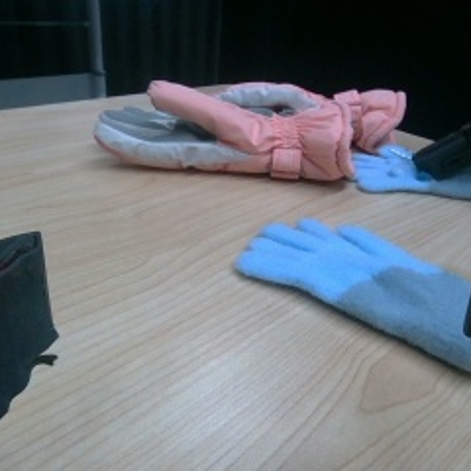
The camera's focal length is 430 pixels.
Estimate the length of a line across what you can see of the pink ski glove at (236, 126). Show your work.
Real size ~ 26.9 cm
Edges: (102, 115), (391, 140)
Size in pixels = sqrt((391 - 102)**2 + (140 - 115)**2) = 290 px
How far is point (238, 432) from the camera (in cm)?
14.5
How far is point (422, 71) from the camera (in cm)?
69.6
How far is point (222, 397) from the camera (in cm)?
15.7
